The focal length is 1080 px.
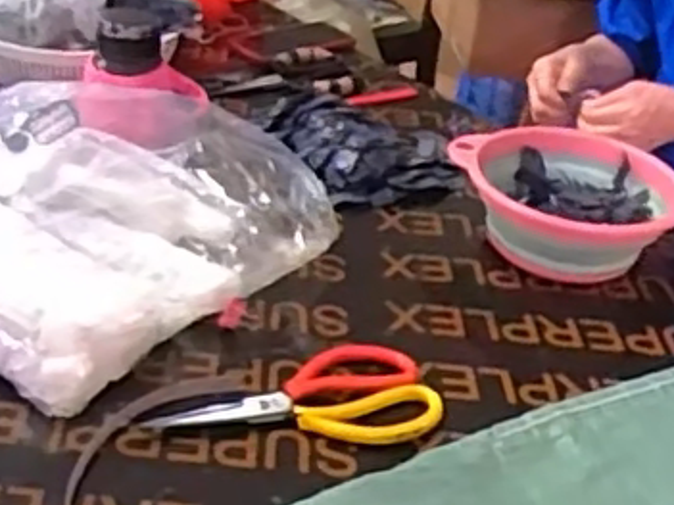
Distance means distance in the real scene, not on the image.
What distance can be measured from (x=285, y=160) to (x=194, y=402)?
28.8cm

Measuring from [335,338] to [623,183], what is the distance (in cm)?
34.5

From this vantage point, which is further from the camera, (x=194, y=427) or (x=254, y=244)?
(x=254, y=244)

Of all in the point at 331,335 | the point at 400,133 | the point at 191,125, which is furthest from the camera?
the point at 400,133

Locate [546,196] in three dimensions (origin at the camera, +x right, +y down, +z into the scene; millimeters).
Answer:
(181, -49, 955)

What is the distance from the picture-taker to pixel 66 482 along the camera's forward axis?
69.4 centimetres

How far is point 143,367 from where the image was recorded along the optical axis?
797 mm

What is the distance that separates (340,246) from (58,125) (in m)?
0.272

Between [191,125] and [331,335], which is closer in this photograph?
[331,335]

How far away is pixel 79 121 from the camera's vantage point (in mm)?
931

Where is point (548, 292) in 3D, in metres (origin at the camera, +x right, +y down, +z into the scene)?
(0.184, 0.035, 0.965)

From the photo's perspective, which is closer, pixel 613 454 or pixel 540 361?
pixel 613 454

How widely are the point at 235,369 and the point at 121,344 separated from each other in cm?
9.7

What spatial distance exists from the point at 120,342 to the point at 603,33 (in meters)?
0.882

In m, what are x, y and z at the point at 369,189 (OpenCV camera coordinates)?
(0.032, -0.062, 1.061)

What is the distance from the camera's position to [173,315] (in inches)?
31.42

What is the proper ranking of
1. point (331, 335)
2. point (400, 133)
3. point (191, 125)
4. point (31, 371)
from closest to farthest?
point (31, 371) < point (331, 335) < point (191, 125) < point (400, 133)

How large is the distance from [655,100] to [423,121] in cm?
24.7

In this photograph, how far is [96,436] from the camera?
731 millimetres

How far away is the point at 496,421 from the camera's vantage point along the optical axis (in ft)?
2.632

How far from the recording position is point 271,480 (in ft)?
2.346

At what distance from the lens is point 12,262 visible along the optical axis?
787 millimetres

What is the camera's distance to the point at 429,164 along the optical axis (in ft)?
3.690
